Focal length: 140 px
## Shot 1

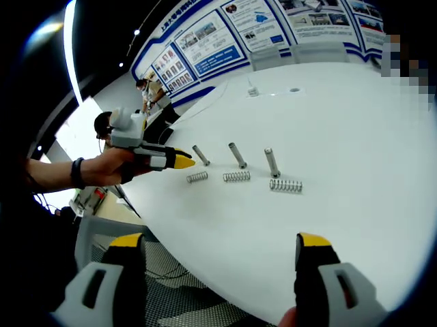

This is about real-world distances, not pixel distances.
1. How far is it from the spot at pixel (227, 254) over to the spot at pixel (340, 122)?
around 34.7 cm
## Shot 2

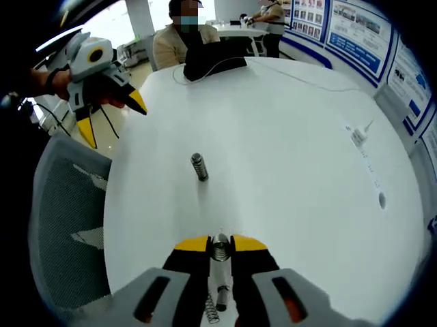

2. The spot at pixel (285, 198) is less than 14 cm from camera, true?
nope
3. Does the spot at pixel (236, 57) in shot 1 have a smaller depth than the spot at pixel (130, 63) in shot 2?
yep
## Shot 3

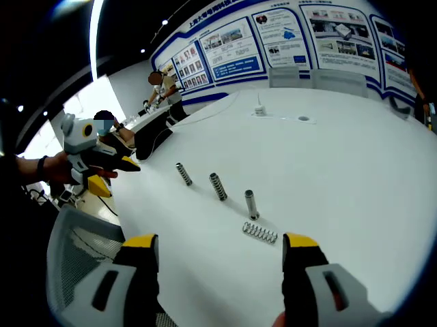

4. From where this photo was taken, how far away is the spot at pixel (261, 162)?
around 31.0 cm
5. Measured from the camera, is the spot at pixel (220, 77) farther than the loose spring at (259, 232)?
yep
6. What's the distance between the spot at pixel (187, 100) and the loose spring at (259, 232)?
around 398.6 cm
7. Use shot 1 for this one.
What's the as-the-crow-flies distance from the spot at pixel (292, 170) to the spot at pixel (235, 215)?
around 12.2 cm
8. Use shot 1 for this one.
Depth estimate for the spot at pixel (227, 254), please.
around 17.7 cm
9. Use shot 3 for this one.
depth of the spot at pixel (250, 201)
around 18.3 cm
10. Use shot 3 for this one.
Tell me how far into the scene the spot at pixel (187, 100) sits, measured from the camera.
around 352.2 cm
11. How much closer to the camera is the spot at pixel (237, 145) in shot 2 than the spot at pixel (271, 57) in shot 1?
115.4 cm
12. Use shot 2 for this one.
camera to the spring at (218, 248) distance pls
around 9.4 cm
